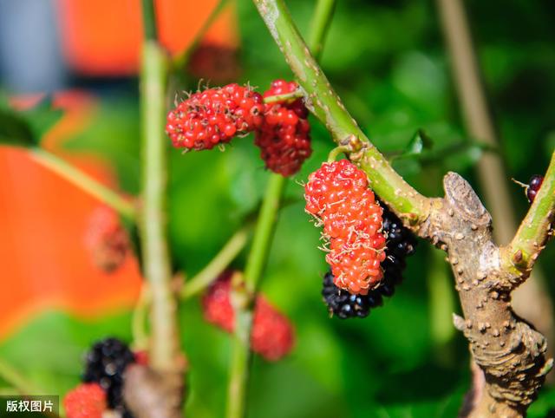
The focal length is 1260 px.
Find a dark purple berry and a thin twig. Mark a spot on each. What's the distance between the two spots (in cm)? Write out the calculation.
Dark purple berry: pixel (390, 273), depth ≈ 23.7 cm
Thin twig: pixel (155, 205), depth ≈ 29.4 cm
Gap across the image ≈ 5.2 cm
Depth gap = 29.4 − 23.7 = 5.7 cm
Straight-line distance = √(gap across the image² + depth gap²) = √(5.2² + 5.7²) = 7.7 cm
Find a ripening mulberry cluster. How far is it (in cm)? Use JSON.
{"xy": [242, 120], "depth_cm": 23.0}
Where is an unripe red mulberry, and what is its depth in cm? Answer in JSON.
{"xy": [348, 224], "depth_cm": 22.1}
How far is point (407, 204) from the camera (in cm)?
22.3
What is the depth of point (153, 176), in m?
0.294
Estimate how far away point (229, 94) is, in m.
0.231
